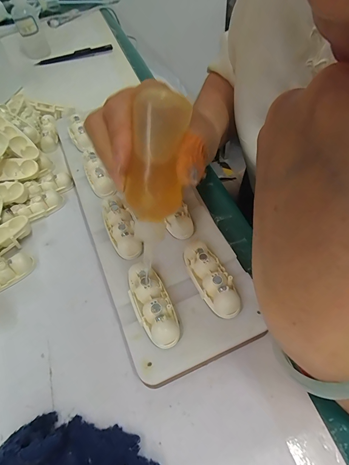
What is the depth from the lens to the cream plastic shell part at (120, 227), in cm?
24.2
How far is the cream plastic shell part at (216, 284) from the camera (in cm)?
21.0
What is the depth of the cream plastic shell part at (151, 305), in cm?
20.0
